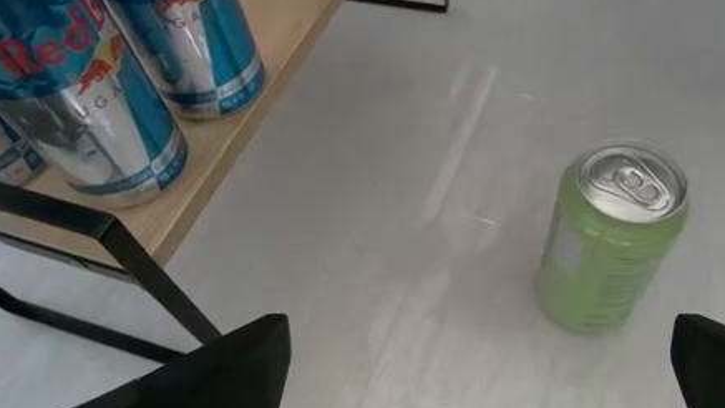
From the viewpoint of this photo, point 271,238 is 41.1 centimeters away.
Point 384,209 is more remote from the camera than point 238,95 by 14.4 centimeters.
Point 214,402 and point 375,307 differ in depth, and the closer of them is point 214,402.
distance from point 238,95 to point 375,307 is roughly 16.9 centimeters
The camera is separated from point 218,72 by 25.3 centimeters.
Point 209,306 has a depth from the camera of 38.4 centimeters.
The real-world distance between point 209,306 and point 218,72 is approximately 18.9 centimeters.
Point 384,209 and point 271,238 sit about 8.7 centimeters from each other.
